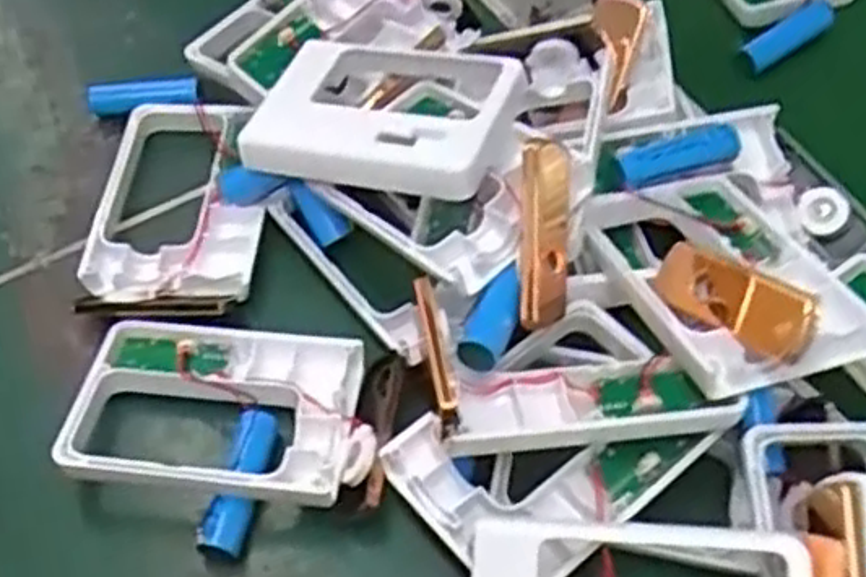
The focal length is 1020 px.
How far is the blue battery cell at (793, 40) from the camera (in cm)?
46.9
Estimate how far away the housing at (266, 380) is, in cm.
35.5
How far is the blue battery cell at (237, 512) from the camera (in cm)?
34.4
